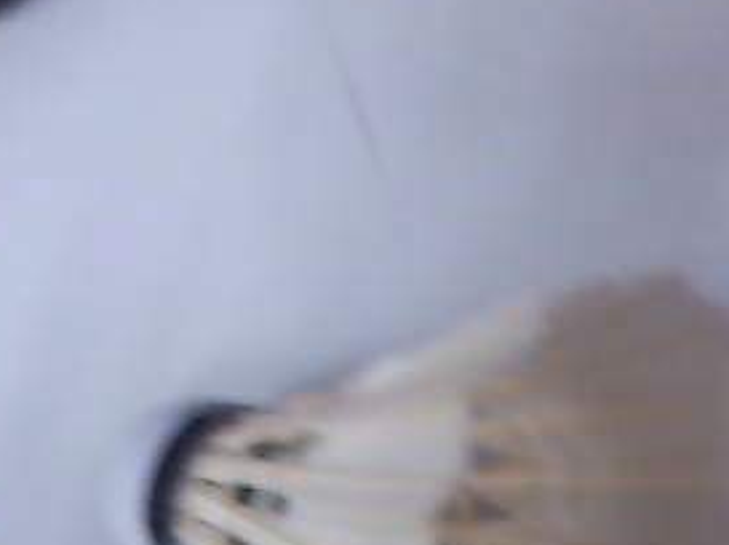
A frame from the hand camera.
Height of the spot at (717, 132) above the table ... 0 centimetres
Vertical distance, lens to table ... 15 centimetres
